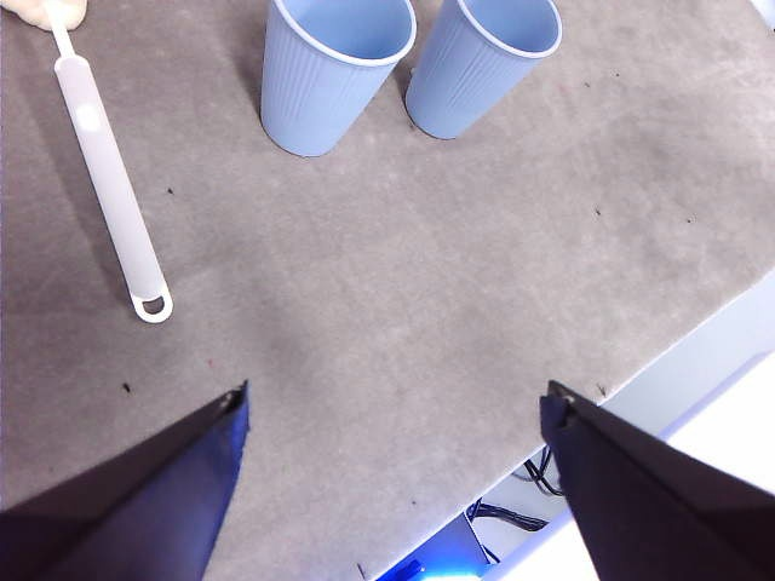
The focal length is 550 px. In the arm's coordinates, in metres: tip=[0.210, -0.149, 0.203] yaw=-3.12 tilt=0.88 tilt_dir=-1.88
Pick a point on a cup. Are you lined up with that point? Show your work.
Cup: pixel (475, 67)
Where the gripper would land if it went straight down: (264, 492)
Gap right in the picture ≈ 0.093 m
Gap up in the picture ≈ 0.252 m
Picture right, in the arm's axes = (cos(yaw), sin(yaw)) = (cos(-3.12), sin(-3.12)) = (-1.000, -0.022)
Picture up, in the arm's axes = (-sin(yaw), cos(yaw)) = (0.022, -1.000)
Move = gap right × picture right + gap up × picture up = 0.093 × (-1.000, -0.022) + 0.252 × (0.022, -1.000) = (-0.087, -0.254) m
Goal = tip + move = (0.210, -0.149) + (-0.087, -0.254) = (0.123, -0.403) m
Length of the move = √((-0.087)² + (-0.254)²) = 0.268 m
Lined up (within 0.02 m)? 0.268 ≥ 0.02, so no
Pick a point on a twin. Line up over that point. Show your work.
Twin: pixel (321, 79)
Where the gripper would land if it went straight down: (264, 492)
Gap right in the picture ≈ -0.005 m, after correcting for the viewing angle (in raw pixels, the point is right of the landing spot)
Gap up in the picture ≈ 0.205 m
Picture right, in the arm's axes = (cos(yaw), sin(yaw)) = (cos(-3.12), sin(-3.12)) = (-1.000, -0.022)
Picture up, in the arm's axes = (-sin(yaw), cos(yaw)) = (0.022, -1.000)
Move = gap right × picture right + gap up × picture up = -0.005 × (-1.000, -0.022) + 0.205 × (0.022, -1.000) = (0.010, -0.205) m
Goal = tip + move = (0.210, -0.149) + (0.010, -0.205) = (0.220, -0.354) m
Length of the move = √(0.010² + (-0.205)²) = 0.205 m
Already lined up (within 0.02 m)? 0.205 ≥ 0.02, so no
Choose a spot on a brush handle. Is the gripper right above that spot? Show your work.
Brush handle: pixel (107, 187)
Where the gripper would land if it went straight down: (264, 492)
Gap right in the picture ≈ -0.106 m
Gap up in the picture ≈ 0.153 m
Picture right, in the arm's axes = (cos(yaw), sin(yaw)) = (cos(-3.12), sin(-3.12)) = (-1.000, -0.022)
Picture up, in the arm's axes = (-sin(yaw), cos(yaw)) = (0.022, -1.000)
Move = gap right × picture right + gap up × picture up = -0.106 × (-1.000, -0.022) + 0.153 × (0.022, -1.000) = (0.109, -0.151) m
Goal = tip + move = (0.210, -0.149) + (0.109, -0.151) = (0.319, -0.300) m
Length of the move = √(0.109² + (-0.151)²) = 0.186 m
Lined up (within 0.02 m)? 0.186 ≥ 0.02, so no
